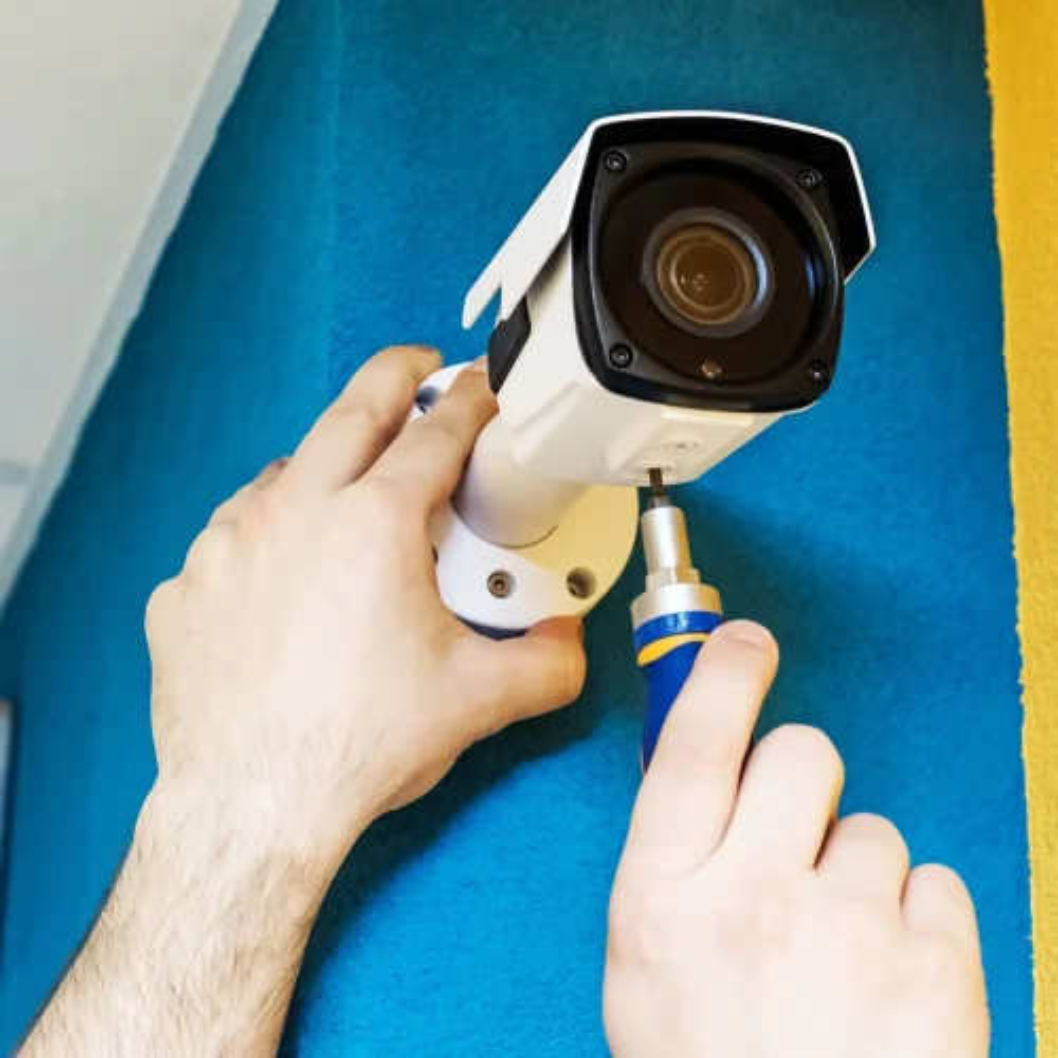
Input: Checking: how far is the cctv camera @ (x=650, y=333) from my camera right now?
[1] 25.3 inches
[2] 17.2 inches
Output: 1
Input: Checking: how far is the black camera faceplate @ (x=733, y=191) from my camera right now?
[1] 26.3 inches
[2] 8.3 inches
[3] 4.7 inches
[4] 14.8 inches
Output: 1
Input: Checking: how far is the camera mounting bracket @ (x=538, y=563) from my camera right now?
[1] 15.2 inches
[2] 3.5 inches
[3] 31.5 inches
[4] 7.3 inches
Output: 3
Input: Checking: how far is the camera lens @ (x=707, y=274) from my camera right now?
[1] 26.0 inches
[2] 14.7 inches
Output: 1
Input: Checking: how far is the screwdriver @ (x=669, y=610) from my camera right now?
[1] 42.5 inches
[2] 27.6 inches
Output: 2
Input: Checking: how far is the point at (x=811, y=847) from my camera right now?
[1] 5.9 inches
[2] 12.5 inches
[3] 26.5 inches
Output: 3
